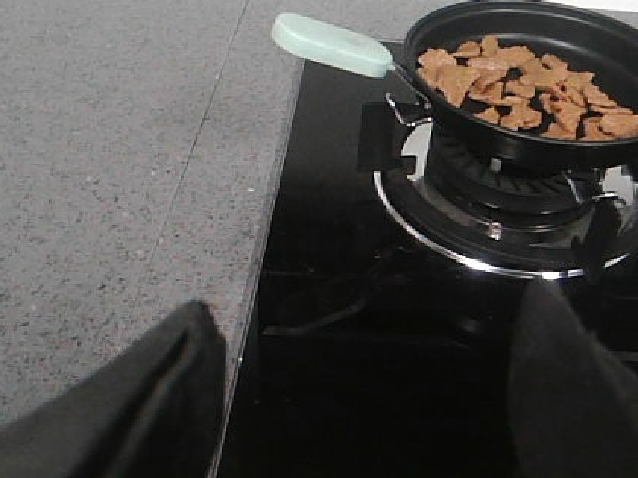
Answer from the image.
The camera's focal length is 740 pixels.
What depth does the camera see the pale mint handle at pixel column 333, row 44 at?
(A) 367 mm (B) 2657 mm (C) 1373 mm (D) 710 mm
A
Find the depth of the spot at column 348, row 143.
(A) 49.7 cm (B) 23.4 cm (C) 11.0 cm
A
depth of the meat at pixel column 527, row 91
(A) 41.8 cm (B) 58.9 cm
A
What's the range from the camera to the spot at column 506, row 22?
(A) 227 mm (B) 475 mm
B
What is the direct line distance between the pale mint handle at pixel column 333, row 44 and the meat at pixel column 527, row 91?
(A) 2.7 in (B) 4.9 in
B
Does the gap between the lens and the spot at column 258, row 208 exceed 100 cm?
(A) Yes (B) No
B
